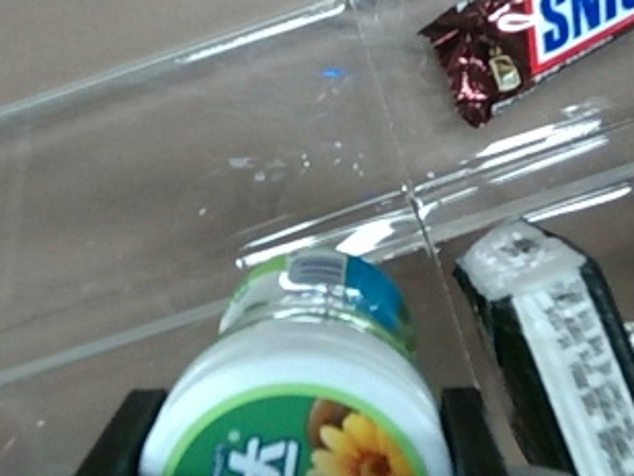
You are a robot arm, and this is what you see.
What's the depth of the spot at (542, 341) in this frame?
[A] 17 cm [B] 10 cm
A
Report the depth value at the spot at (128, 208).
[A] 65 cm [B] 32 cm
B
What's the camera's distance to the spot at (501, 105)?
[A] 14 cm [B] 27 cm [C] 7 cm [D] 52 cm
B
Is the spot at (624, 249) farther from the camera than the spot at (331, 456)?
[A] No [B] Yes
B
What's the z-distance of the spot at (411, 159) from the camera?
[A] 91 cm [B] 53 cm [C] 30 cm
C
